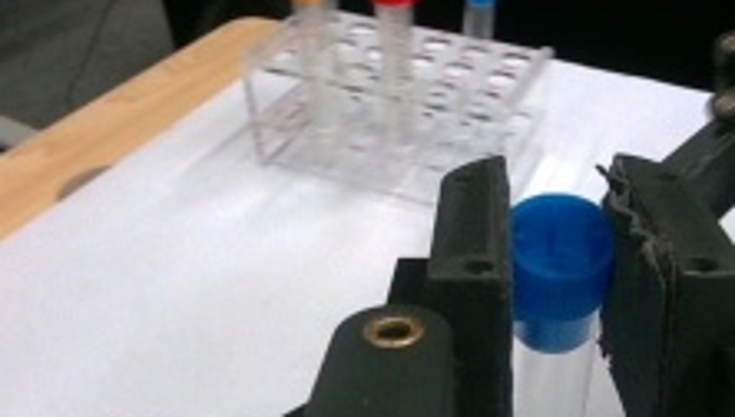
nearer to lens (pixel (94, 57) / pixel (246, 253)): Pixel (246, 253)
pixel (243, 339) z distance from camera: 13.5 in
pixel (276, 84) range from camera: 20.6 in
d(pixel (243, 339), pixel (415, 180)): 5.4 in
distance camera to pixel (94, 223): 16.4 in
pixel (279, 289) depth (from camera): 14.4 in
